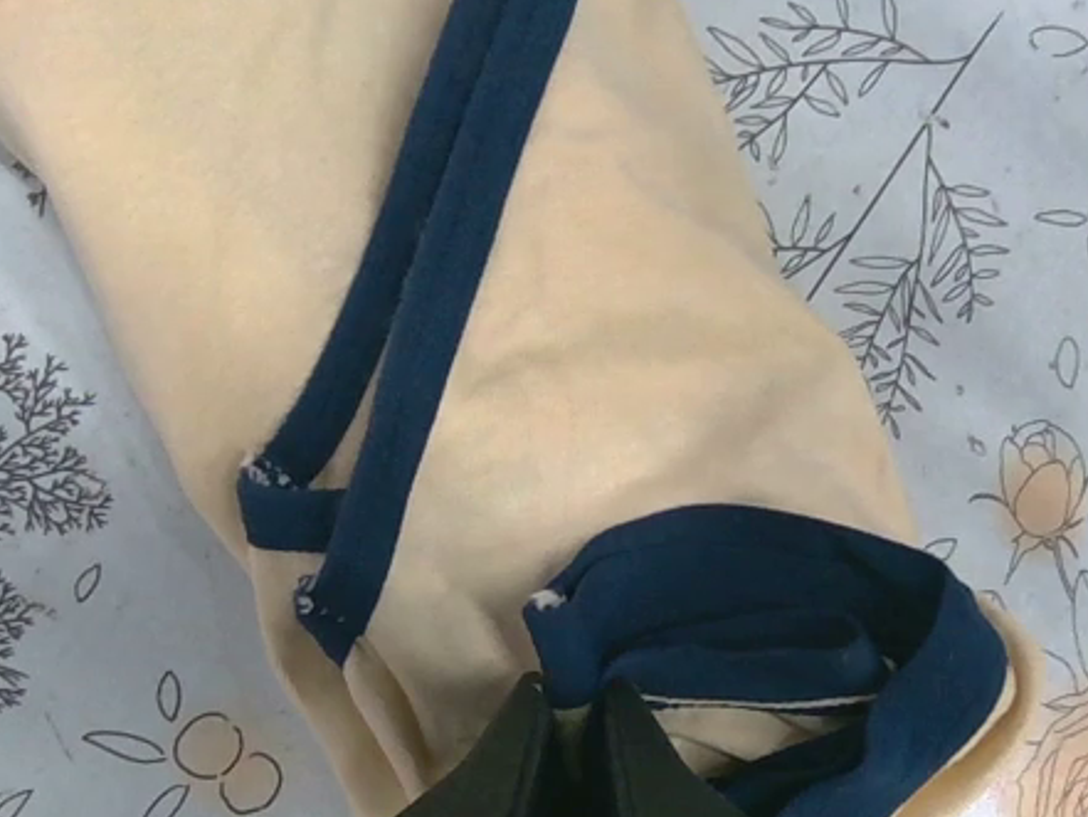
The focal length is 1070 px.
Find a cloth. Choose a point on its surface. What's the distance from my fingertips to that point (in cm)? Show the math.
Where the fingertips would meet: at (581, 696), depth ≈ 14.9 cm
Cloth: at (655, 391), depth ≈ 14.2 cm
Ahead = object depth - fingertip depth = 14.2 - 14.9 = -0.7 cm
Right of the fingertips ≈ 1.0 cm
Down from the fingertips ≈ -4.1 cm
Total distance = √(ahead² + right² + down²) = √((-0.7)² + 1.0² + (-4.1)²) = 4.3 cm
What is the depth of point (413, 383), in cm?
13.0
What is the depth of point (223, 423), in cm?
13.8
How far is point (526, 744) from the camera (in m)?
0.117
